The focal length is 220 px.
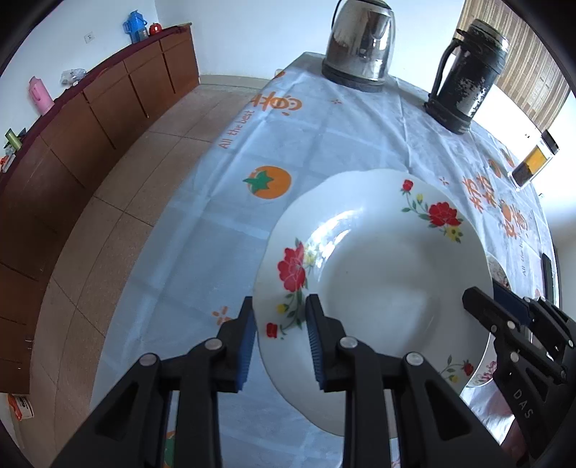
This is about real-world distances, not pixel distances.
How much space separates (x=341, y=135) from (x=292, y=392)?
337 millimetres

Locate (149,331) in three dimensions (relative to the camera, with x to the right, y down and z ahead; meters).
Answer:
(-0.139, 0.090, 0.187)

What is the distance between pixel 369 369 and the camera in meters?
0.06

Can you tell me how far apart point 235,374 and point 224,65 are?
7.899 ft

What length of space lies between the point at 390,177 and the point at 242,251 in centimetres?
15.8

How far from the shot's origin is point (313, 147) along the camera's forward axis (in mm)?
291

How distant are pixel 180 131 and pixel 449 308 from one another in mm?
1875

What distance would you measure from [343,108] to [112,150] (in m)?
1.75

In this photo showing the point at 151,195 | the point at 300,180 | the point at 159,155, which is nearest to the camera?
the point at 300,180

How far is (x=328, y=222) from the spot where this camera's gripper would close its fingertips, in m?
0.06

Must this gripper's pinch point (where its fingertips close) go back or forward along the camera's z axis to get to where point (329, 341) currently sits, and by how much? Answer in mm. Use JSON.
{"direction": "back", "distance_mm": 51}

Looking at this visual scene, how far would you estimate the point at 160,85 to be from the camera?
4.344ft

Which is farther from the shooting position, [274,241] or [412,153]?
[412,153]

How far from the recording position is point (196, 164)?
0.27m

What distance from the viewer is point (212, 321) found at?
0.647ft

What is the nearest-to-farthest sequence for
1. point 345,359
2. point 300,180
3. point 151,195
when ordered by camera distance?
point 345,359
point 300,180
point 151,195

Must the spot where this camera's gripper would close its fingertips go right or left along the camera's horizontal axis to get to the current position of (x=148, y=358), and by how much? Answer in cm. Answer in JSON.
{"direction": "left", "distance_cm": 4.9}

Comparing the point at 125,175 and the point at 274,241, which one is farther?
the point at 125,175

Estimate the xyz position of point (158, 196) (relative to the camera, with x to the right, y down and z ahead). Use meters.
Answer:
(-0.776, -0.315, 1.210)

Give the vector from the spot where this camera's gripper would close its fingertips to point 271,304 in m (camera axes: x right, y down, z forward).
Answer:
(-0.005, -0.004, -0.018)

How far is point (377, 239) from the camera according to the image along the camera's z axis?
0.15 m

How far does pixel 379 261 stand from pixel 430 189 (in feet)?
0.23

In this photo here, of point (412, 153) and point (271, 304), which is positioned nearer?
point (271, 304)

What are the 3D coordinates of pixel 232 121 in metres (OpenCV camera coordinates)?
(-0.080, -0.202, 0.309)

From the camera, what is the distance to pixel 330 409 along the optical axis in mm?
92

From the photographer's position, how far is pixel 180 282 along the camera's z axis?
0.689 feet

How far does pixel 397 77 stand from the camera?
0.46m
